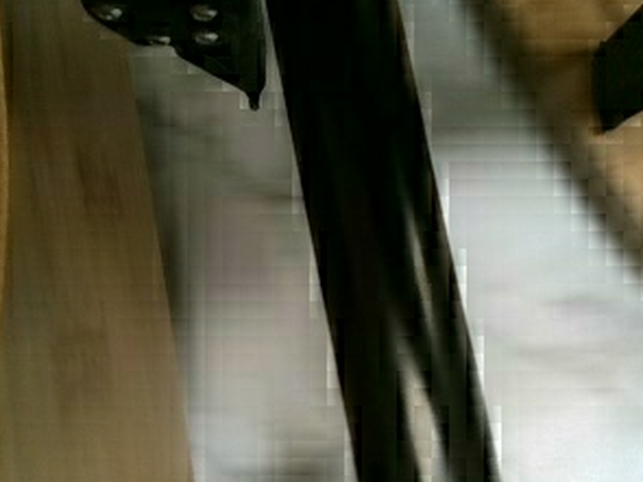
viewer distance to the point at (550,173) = 20 centimetres
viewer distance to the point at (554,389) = 19 centimetres
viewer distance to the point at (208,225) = 20 centimetres
